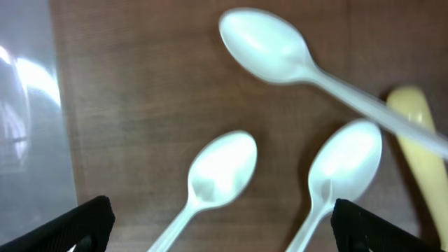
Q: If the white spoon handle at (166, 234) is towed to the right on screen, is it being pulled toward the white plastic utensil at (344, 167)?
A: yes
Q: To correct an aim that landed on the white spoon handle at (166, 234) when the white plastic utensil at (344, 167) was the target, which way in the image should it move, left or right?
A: right
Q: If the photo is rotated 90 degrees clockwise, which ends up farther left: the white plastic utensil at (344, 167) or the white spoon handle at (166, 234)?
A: the white spoon handle
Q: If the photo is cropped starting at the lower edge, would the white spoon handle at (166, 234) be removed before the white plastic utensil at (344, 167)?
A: yes
